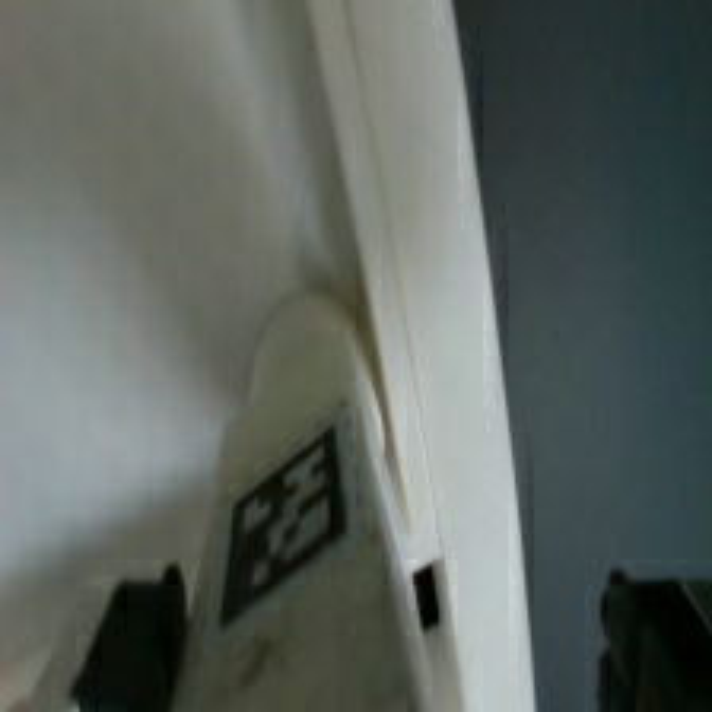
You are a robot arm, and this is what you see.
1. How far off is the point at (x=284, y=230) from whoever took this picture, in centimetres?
12.4 cm
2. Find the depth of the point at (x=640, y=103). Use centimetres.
14.2 cm
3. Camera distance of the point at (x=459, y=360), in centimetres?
11.6 cm
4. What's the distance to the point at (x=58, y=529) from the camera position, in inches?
4.8 in
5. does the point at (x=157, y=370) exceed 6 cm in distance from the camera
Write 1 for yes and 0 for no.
1
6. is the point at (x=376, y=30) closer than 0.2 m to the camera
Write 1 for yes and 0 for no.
1
